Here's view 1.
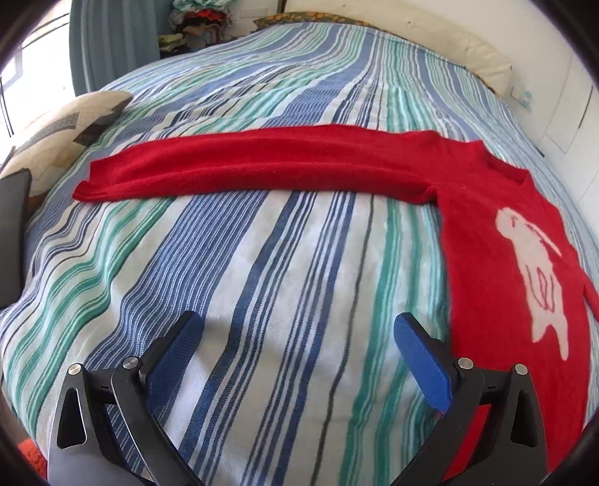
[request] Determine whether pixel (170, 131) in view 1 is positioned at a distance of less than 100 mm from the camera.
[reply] no
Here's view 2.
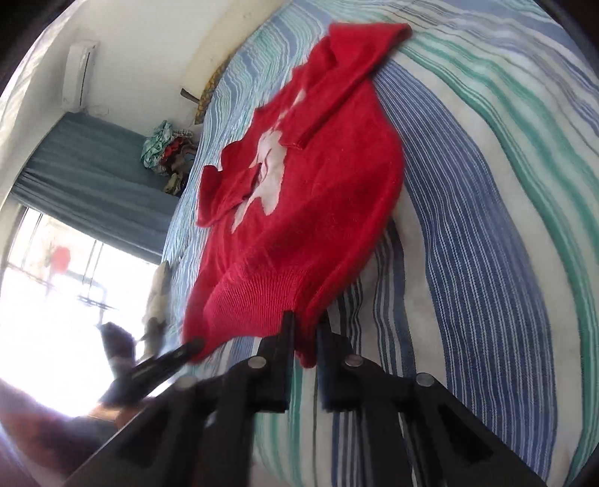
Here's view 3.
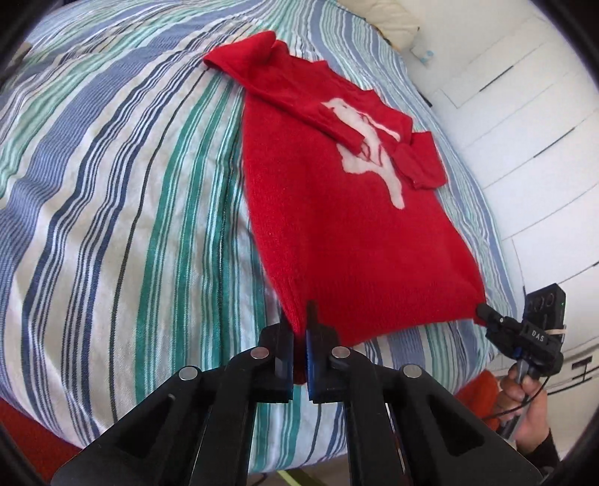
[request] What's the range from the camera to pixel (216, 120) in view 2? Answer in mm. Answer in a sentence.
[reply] That's 1180 mm.
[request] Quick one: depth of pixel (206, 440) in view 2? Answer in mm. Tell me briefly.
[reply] Roughly 41 mm from the viewpoint.
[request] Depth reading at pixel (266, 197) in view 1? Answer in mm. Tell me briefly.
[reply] Somewhere near 162 mm.
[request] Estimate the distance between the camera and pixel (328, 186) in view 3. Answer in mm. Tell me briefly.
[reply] 208 mm, roughly.
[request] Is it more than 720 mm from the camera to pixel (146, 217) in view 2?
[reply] yes
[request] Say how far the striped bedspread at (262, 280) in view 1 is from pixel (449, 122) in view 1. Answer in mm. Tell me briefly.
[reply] Around 501 mm, point to point.
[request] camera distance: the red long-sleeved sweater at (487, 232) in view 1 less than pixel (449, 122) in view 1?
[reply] yes
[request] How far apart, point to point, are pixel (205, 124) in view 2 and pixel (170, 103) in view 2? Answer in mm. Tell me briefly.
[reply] About 799 mm apart.
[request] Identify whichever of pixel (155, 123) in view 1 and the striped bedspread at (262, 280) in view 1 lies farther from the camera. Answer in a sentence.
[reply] My answer is pixel (155, 123) in view 1.
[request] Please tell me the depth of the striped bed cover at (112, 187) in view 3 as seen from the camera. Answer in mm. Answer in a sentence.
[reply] The striped bed cover at (112, 187) in view 3 sits about 117 mm away.
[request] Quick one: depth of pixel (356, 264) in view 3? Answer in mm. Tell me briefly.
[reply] About 188 mm.
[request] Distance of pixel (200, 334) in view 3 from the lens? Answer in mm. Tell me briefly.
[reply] Maybe 114 mm.
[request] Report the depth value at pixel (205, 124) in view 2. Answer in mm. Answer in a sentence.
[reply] It's roughly 1300 mm from the lens.
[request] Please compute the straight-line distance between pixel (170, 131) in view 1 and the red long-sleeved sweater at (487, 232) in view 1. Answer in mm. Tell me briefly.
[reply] Somewhere around 347 mm.
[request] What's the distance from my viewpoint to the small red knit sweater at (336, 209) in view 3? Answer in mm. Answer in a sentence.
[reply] It's about 203 mm away.
